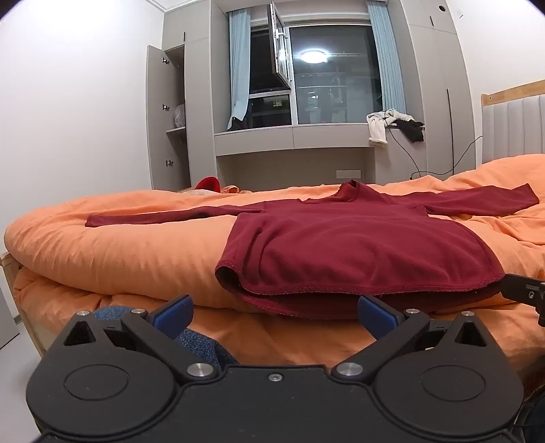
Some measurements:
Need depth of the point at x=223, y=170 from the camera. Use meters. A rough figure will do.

2.3m

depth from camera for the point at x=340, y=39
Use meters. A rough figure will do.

2.4m

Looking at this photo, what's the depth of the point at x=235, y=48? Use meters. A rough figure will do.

2.2m

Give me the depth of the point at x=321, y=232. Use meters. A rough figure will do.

0.4m

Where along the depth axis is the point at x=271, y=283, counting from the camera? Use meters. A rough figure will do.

0.3m

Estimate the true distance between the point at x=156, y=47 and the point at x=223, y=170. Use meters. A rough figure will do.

1.5m

